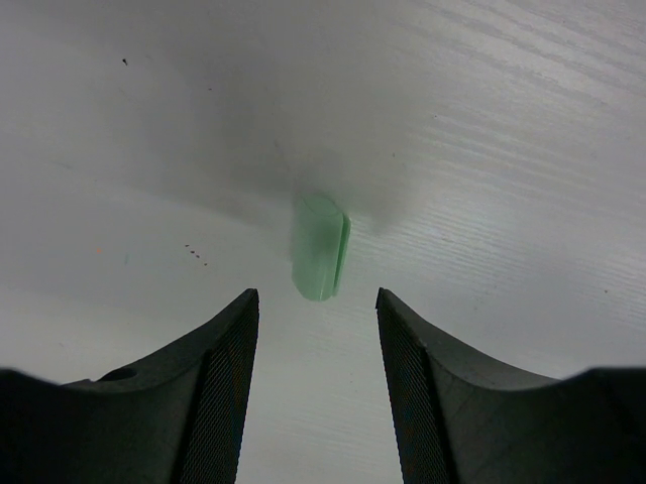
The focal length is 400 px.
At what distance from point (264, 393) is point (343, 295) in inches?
3.44

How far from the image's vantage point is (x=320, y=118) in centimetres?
14.9

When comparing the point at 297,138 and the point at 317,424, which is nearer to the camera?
the point at 297,138

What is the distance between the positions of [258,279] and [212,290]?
0.03m

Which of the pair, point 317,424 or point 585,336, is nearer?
point 585,336

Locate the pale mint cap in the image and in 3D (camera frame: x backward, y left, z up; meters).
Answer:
[321,247], at (-0.174, 0.000, -0.002)

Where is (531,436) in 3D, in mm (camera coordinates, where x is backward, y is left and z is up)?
(-46, -25, -23)

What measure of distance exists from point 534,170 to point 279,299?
0.12 metres

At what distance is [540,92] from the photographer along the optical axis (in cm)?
13.8

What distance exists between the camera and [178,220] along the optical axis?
17.6cm

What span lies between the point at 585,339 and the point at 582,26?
143 millimetres

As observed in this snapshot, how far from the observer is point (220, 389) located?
3.61 inches

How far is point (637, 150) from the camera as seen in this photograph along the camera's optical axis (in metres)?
0.15

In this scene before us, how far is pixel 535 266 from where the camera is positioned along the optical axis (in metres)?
0.17

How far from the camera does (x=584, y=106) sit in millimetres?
140

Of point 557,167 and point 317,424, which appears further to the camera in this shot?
point 317,424

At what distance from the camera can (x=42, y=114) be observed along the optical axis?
156 mm

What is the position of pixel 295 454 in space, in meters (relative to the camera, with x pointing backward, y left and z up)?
(-0.261, 0.017, -0.141)
